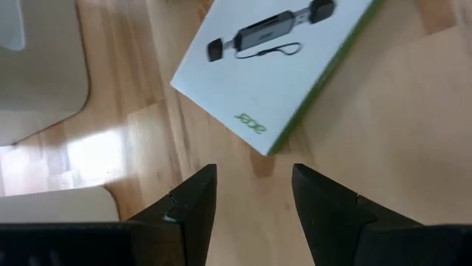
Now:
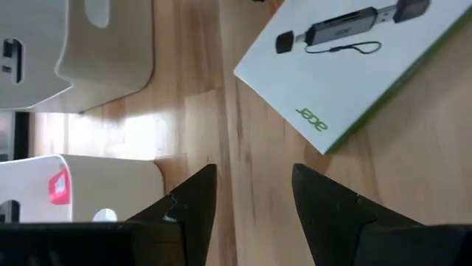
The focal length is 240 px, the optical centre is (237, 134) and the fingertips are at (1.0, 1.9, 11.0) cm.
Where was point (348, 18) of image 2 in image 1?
[269, 22]
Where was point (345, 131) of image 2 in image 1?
[283, 130]
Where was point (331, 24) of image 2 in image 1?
[255, 29]
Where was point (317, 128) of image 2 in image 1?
[256, 131]
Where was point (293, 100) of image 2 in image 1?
[229, 107]
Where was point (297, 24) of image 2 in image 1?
[225, 31]
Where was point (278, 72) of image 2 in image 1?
[212, 81]
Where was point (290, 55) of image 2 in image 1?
[222, 62]
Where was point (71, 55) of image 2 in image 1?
out of view
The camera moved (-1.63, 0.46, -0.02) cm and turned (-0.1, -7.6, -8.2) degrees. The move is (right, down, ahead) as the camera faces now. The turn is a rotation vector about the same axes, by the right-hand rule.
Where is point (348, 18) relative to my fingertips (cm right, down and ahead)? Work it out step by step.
Match in image 1: (269, 22)
Lens distortion: small
With the camera's turn undone = (269, 22) rotated by (0.1, 7.6, 8.2) degrees = (319, 26)
Parallax in x = 319 - 348 = -29 px
Pixels from centre = 319 - 237 = 82 px
Depth = (focal length * move right - pixels from centre * move ahead) / parallax = (240 * (-1.63) - 82 * (-0.02)) / (-29) = (-391.2 - (-1.64)) / (-29) = -389.56 / (-29) = 13.4 cm
Right of the camera ~ 6.3 cm
Down from the camera ~ -6.6 cm
Offset = (right, down, depth) - fingertips = (6.3, -6.6, 13.4) - (1.0, 1.9, 11.0) = (5.3, -8.5, 2.4) cm
Between the fingers? no
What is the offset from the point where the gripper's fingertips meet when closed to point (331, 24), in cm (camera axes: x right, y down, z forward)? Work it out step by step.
Match in image 1: (255, 29)
Lens distortion: small
With the camera's turn undone = (255, 29) rotated by (0.1, 7.6, 8.2) degrees = (303, 32)
Parallax in x = 303 - 331 = -28 px
Pixels from centre = 303 - 237 = 66 px
Depth = (focal length * move right - pixels from centre * move ahead) / parallax = (240 * (-1.63) - 66 * (-0.02)) / (-28) = (-391.2 - (-1.32)) / (-28) = -389.88 / (-28) = 13.9 cm
Right of the camera = (x - centre x) * depth / focal length = (331 - 237) * 13.9 / 240 = 5.4 cm
Down from the camera = (y - centre y) * depth / focal length = (24 - 134) * 13.9 / 240 = -6.4 cm
Offset = (right, down, depth) - fingertips = (5.4, -6.4, 13.9) - (1.0, 1.9, 11.0) = (4.4, -8.3, 2.9) cm
Between the fingers? no
